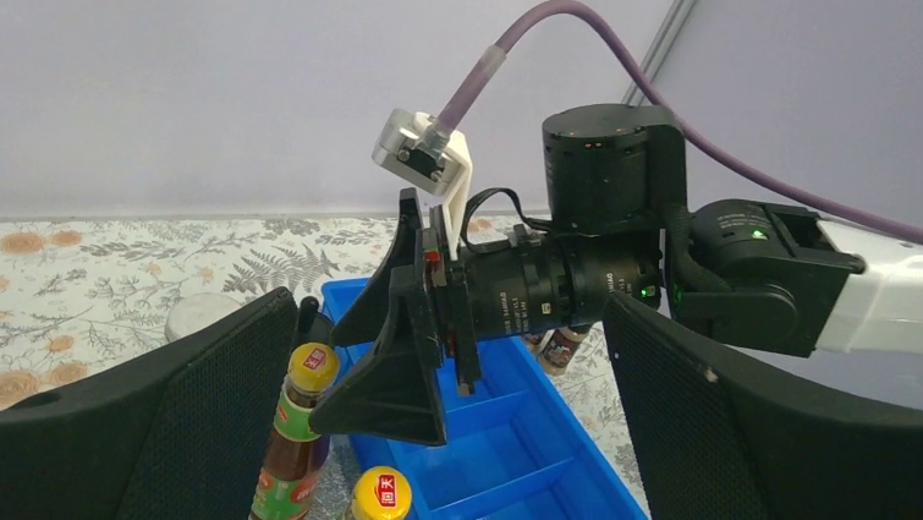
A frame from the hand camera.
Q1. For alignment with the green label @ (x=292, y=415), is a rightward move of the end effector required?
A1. No

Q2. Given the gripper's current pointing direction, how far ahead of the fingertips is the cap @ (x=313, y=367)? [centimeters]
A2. I'd say 7.2 cm.

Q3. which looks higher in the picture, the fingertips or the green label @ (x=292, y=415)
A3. The fingertips are higher in the picture.

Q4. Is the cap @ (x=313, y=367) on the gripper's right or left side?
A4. For the cap @ (x=313, y=367), it's left.

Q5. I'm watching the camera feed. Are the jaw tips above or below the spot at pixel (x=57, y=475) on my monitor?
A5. The jaw tips appear above the spot at pixel (x=57, y=475) in the camera image.

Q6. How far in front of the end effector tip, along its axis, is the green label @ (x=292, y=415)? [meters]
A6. Looks like 0.053 m.

